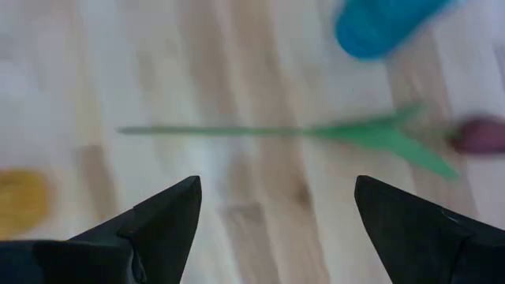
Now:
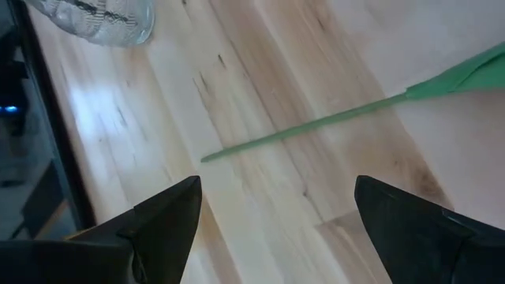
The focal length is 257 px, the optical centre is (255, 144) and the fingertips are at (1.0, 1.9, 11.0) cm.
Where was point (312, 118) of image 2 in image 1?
[238, 125]
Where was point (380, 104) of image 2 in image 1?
[294, 132]
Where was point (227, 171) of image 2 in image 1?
[145, 147]
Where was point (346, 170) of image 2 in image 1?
[252, 171]
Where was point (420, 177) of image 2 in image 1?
[301, 189]
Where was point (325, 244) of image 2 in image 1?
[222, 225]
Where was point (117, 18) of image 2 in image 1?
out of view
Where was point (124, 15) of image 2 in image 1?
out of view
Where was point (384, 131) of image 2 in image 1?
[288, 151]
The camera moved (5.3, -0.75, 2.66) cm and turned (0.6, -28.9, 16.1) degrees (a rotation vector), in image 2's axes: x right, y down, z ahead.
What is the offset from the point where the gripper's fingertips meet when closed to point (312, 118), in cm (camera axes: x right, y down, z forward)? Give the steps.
Same point in image 1: (238, 125)
Lens distortion: small
Corrected for the turn = (238, 125) rotated by (-0.6, 28.9, -16.1) degrees = (368, 112)
Shift in x = 368 - 312 = 56 px
Pixels from centre = 368 - 255 = 113 px
Depth = (focal length × move right - pixels from centre × move ahead) / shift = (257 × 5.3 - 113 × 2.66) / 56 = (1362.1 - 300.58) / 56 = 1061.52 / 56 = 19.0 cm
Right of the camera = (x - centre x) × depth / focal length = (312 - 255) × 19.0 / 257 = 4.2 cm
Down from the camera = (y - centre y) × depth / focal length = (118 - 144) × 19.0 / 257 = -1.9 cm
From the fingertips = (right, down, depth) - fingertips = (4.2, -1.9, 19.0) - (1.0, 1.9, 11.0) = (3.2, -3.8, 8.0) cm
Between the fingers? no
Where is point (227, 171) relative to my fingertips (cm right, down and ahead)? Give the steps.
Same point in image 1: (145, 147)
Lens distortion: small
Corrected for the turn = (145, 147) rotated by (-0.6, 28.9, -16.1) degrees = (284, 160)
Shift in x = 284 - 227 = 57 px
Pixels from centre = 284 - 255 = 29 px
Depth = (focal length × move right - pixels from centre × move ahead) / shift = (257 × 5.3 - 29 × 2.66) / 57 = (1362.1 - 77.14) / 57 = 1284.96 / 57 = 22.5 cm
Right of the camera = (x - centre x) × depth / focal length = (227 - 255) × 22.5 / 257 = -2.5 cm
Down from the camera = (y - centre y) × depth / focal length = (171 - 144) × 22.5 / 257 = 2.4 cm
From the fingertips = (right, down, depth) - fingertips = (-2.5, 2.4, 22.5) - (1.0, 1.9, 11.0) = (-3.5, 0.5, 11.5) cm
Between the fingers? no
